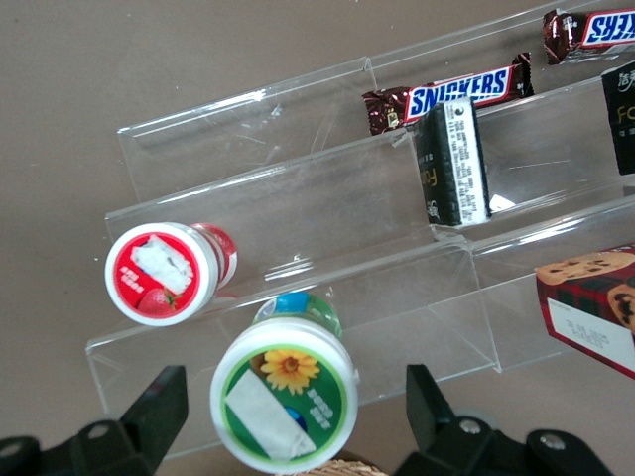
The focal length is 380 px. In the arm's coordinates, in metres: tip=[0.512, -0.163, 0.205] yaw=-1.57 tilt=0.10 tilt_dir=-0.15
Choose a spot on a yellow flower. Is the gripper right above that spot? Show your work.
Yellow flower: pixel (289, 368)
Going straight down, the gripper lands at: (298, 369)
Gap right in the image ≈ -0.002 m
Gap up in the image ≈ 0.007 m
Image right, in the arm's axes = (cos(yaw), sin(yaw)) = (cos(-1.57), sin(-1.57)) = (0.001, -1.000)
Image up, in the arm's axes = (-sin(yaw), cos(yaw)) = (1.000, 0.001)
Move = gap right × image right + gap up × image up = -0.002 × (0.001, -1.000) + 0.007 × (1.000, 0.001) = (0.007, 0.002) m
New position = tip + move = (0.512, -0.163) + (0.007, 0.002) = (0.519, -0.161) m
Length of the move = √(0.007² + 0.002²) = 0.007 m
Lined up (within 0.02 m)? 0.007 < 0.02, so yes
